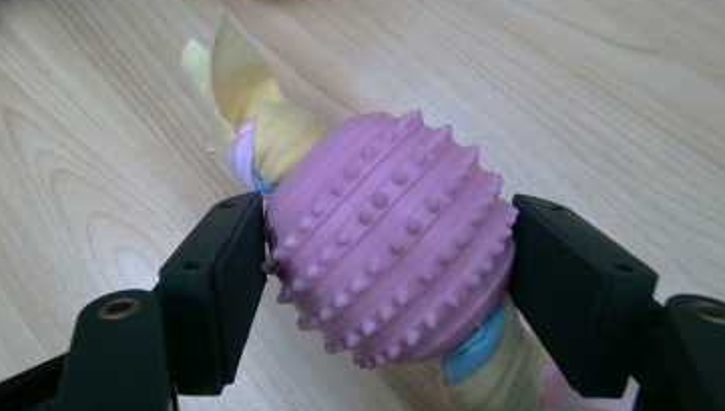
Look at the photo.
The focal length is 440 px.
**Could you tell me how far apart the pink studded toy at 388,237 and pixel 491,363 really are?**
0.035 m.

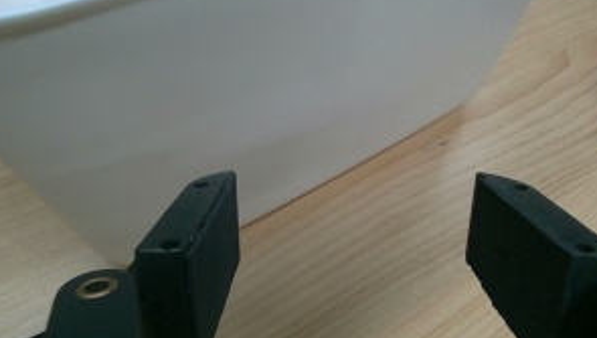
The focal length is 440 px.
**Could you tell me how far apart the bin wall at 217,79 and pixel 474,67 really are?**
0.158 m.

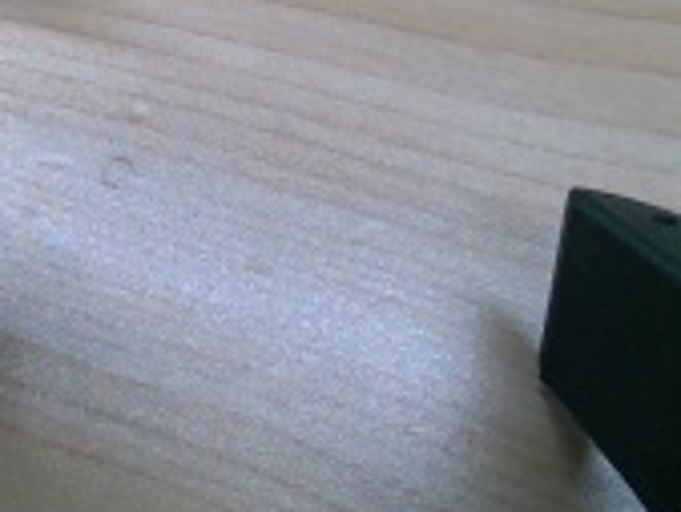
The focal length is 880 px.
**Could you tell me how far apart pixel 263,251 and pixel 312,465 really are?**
0.027 m.

